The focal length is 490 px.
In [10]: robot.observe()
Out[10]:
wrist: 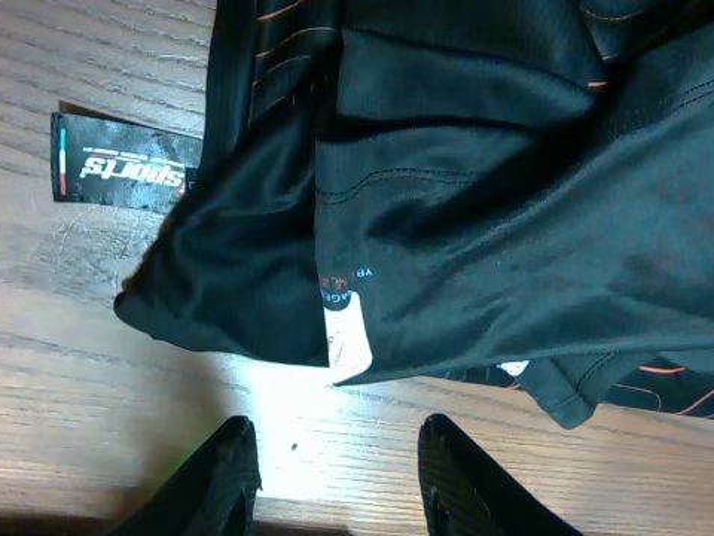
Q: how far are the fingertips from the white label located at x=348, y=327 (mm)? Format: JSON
{"result_mm": 85}
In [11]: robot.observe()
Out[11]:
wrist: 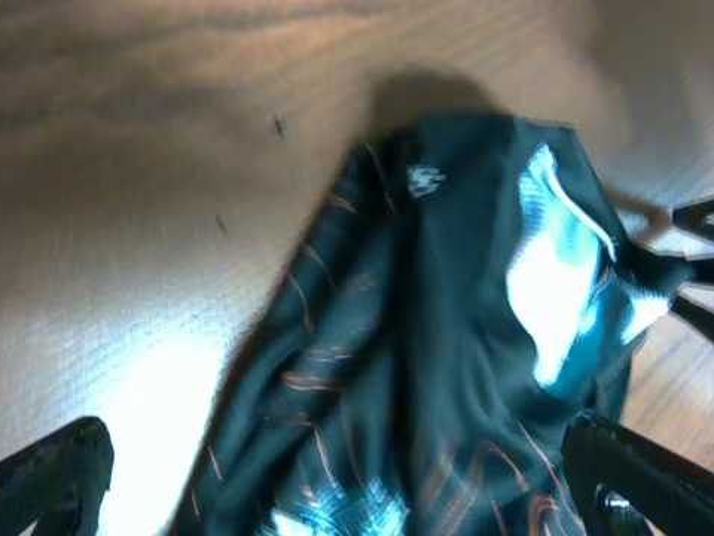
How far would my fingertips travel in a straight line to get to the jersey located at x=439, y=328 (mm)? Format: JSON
{"result_mm": 64}
